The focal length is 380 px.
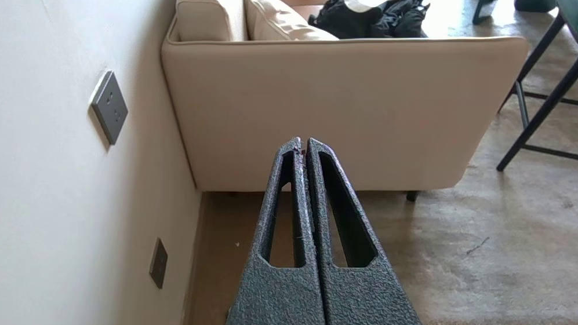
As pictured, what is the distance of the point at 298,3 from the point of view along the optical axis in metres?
1.533

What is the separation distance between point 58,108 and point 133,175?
0.248 meters

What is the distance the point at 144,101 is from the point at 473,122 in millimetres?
816

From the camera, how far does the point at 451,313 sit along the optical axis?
1.102 meters

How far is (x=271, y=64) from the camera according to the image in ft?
2.826

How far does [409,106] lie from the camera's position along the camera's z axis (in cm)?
96.7

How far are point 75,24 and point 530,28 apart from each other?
2.497 meters

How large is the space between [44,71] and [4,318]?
259 millimetres

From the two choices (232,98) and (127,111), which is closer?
(127,111)

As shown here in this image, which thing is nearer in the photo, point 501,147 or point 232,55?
point 232,55

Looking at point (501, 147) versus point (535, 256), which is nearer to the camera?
point (535, 256)

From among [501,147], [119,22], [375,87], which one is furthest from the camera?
[501,147]

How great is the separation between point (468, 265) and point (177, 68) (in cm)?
104.1

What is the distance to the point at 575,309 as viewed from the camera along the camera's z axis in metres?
1.121

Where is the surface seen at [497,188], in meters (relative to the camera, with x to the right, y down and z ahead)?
(0.761, 0.098, 1.416)

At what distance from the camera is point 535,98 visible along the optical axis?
5.792ft

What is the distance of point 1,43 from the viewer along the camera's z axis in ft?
1.133

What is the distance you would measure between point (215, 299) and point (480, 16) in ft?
7.206

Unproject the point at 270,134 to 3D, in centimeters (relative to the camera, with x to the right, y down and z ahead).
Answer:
(-5.2, -7.3, 102.0)

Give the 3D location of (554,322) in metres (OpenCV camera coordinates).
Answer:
(0.757, 0.458, 1.096)

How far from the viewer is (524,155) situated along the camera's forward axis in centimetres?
153.1

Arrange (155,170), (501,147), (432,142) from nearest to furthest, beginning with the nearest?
(155,170), (432,142), (501,147)

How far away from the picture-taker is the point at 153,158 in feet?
2.577
